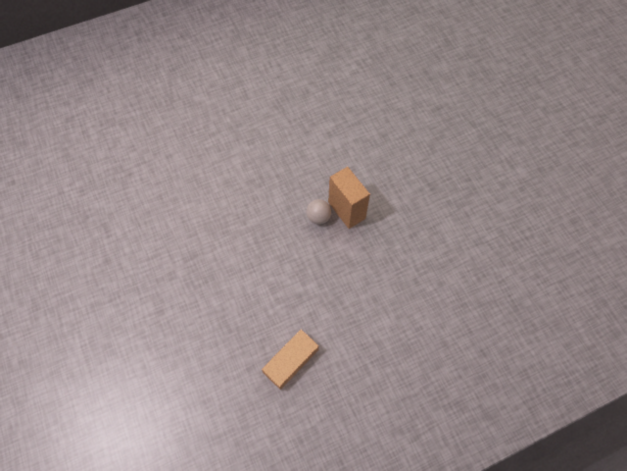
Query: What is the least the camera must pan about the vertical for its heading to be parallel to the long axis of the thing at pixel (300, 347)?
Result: Around 43 deg
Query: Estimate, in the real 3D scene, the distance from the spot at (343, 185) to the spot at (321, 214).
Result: Around 0.06 m
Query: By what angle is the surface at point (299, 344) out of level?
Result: Around 0 deg
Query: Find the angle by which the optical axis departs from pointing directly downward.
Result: Around 26 deg
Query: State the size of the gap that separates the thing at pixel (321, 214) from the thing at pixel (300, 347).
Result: Around 0.18 m
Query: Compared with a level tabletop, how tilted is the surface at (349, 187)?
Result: Around 0 deg
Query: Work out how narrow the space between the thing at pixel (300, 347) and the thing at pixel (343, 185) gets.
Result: Around 0.19 m
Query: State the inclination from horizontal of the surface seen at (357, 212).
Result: Around 90 deg
